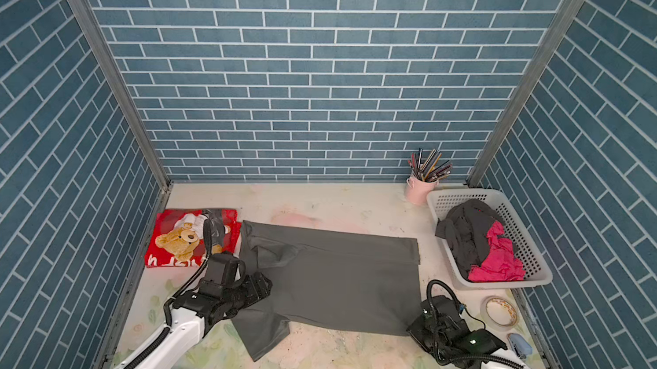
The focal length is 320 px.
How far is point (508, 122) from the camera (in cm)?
104.8
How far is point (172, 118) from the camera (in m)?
1.058
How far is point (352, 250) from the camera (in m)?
1.036
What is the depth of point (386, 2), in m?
0.798
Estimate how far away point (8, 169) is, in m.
0.611
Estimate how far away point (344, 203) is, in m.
1.190
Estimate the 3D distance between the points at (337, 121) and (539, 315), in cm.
83.6
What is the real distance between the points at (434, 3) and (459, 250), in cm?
65.2
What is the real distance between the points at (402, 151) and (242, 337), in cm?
81.6
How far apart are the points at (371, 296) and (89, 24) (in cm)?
102.9
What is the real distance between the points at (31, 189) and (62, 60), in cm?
31.4
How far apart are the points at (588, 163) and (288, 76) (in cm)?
79.3
